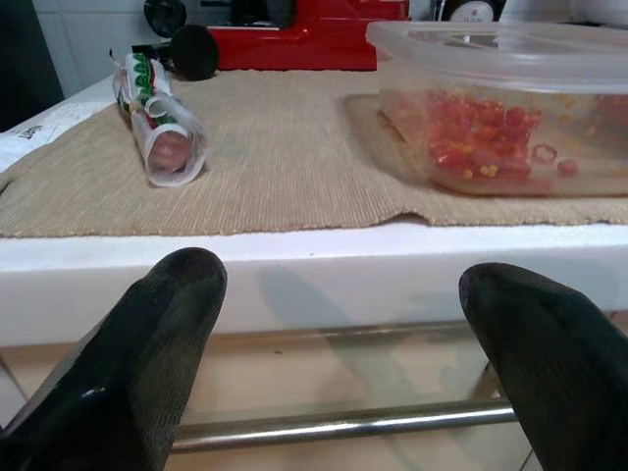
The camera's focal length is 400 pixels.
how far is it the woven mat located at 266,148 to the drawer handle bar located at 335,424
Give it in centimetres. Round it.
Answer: 15
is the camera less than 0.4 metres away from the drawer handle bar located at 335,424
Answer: Yes
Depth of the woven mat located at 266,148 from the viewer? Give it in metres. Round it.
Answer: 0.23
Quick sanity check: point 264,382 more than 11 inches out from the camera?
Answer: No
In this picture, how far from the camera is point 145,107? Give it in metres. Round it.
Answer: 0.18
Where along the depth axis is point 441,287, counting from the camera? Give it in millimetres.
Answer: 154
